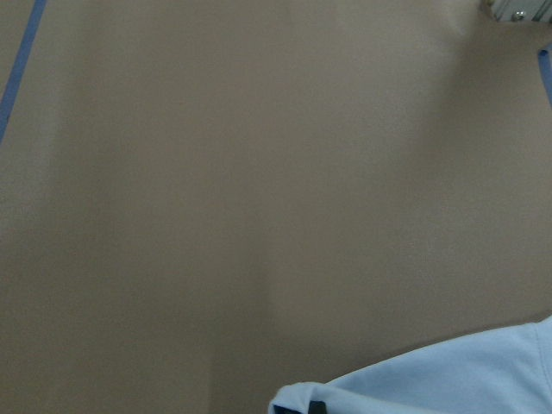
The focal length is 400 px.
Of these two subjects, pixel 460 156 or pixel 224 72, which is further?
pixel 224 72

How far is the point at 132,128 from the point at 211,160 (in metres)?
0.061

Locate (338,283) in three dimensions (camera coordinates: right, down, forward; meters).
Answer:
(0.037, 0.044, 0.238)

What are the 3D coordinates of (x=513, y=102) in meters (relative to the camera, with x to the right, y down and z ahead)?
(0.176, -0.080, 0.297)

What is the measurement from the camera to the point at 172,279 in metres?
0.235

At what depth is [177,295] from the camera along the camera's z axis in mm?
232

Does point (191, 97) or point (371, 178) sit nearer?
point (371, 178)

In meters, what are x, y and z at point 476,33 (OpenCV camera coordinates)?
(0.162, -0.143, 0.324)

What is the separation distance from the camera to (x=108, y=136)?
272mm

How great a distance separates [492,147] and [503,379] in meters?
0.152

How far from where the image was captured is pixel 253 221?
0.252 m

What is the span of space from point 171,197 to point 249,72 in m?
0.114

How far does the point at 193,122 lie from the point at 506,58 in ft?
0.814

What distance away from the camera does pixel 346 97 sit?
11.56 inches

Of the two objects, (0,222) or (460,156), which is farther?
(460,156)

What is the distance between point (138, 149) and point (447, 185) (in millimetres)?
208

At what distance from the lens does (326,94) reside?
0.294 m

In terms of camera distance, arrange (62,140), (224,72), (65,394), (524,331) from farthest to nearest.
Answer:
1. (224,72)
2. (62,140)
3. (524,331)
4. (65,394)

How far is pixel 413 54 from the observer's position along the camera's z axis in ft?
1.025

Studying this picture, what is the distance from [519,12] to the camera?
12.46 inches

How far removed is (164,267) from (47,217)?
3.19 inches

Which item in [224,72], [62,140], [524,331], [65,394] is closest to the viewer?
[65,394]

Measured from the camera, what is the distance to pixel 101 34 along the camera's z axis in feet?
1.011
